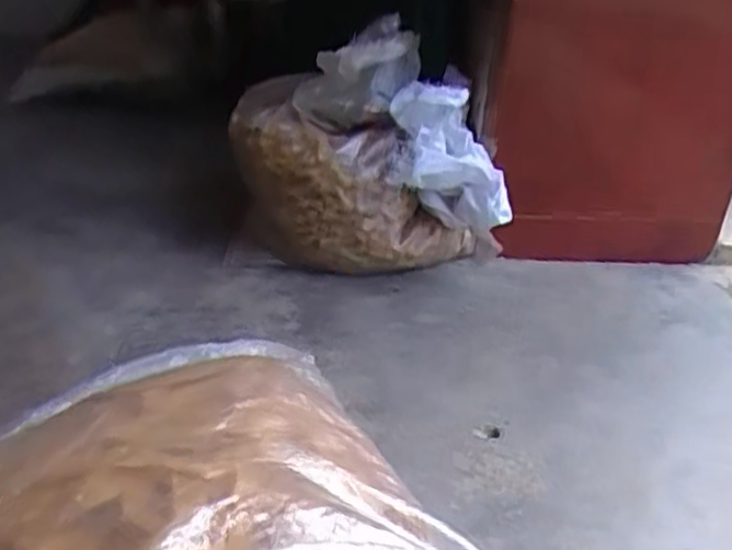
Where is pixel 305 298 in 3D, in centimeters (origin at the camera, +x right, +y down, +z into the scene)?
(-11.1, 4.3, 139.0)

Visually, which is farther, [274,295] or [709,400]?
[274,295]

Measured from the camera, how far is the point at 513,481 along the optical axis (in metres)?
1.004

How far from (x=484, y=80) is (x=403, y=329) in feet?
1.474

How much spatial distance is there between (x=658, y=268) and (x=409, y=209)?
589 mm

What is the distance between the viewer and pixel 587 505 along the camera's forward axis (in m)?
0.967

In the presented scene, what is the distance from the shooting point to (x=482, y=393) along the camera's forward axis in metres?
1.159

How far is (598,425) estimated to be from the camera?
110.0cm

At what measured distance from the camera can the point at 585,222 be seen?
1567 mm

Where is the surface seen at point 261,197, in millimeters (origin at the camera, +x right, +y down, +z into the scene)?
(-198, -146, 1442)

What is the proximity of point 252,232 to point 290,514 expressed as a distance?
87.3 centimetres

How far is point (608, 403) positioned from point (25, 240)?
112.7 centimetres

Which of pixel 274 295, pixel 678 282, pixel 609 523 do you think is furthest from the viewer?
pixel 678 282

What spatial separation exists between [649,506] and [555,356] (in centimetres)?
31.9

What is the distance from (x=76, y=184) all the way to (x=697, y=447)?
54.89 inches

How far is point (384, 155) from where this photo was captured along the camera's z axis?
4.442 ft

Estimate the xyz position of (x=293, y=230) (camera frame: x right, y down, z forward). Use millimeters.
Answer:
(-136, -83, 1416)

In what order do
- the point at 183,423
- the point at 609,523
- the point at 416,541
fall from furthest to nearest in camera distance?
the point at 609,523 > the point at 183,423 > the point at 416,541

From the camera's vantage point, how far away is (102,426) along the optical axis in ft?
2.753

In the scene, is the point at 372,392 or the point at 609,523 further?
the point at 372,392

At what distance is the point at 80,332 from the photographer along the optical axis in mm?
1199

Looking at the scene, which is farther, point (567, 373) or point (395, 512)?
point (567, 373)

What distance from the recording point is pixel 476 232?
1451 millimetres
